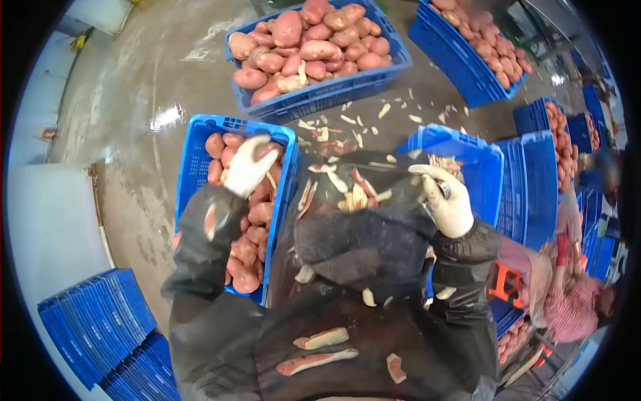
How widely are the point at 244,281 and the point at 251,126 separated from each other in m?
0.468

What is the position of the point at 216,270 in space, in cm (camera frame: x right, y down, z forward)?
(-19.5, 13.6, 32.4)

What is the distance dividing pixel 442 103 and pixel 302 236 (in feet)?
3.011

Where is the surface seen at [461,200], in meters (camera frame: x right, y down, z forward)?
(0.196, 0.005, 0.238)

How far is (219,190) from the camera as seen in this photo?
327 millimetres

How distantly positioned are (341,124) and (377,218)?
0.543 meters

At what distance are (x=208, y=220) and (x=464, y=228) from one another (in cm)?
39.6

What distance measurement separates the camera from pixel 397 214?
0.399 metres

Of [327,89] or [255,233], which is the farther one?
[255,233]

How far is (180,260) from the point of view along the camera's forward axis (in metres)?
0.274

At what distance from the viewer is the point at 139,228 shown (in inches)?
38.06

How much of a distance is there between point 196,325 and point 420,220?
1.391ft

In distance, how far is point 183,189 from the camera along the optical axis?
24.00 inches

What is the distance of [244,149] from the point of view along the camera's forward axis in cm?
38.1

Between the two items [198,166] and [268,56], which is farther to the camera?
[198,166]

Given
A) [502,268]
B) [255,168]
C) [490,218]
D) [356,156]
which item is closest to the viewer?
[255,168]

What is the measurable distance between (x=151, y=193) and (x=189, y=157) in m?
0.644

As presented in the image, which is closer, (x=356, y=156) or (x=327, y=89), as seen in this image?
(x=356, y=156)

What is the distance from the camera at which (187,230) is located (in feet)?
1.013

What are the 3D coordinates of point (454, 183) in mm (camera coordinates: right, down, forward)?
(186, -19, 244)

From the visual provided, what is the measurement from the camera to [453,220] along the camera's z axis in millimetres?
241

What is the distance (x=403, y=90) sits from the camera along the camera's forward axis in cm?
80.6

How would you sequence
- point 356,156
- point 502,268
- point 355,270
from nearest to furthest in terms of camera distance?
point 355,270 < point 356,156 < point 502,268
